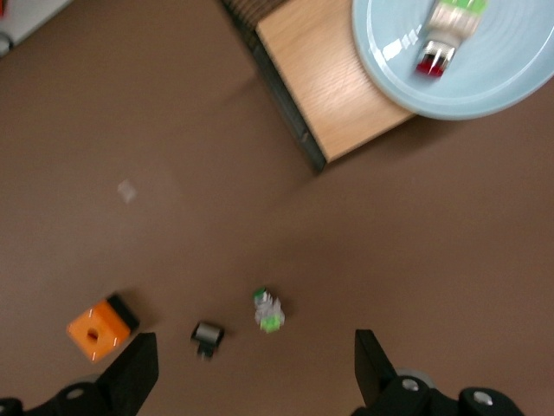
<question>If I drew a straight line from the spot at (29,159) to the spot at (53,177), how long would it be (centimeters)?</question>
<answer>5.2</answer>
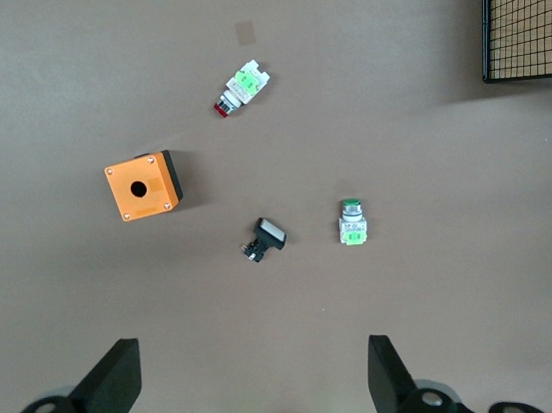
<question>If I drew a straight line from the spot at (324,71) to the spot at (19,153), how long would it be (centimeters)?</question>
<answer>46.1</answer>
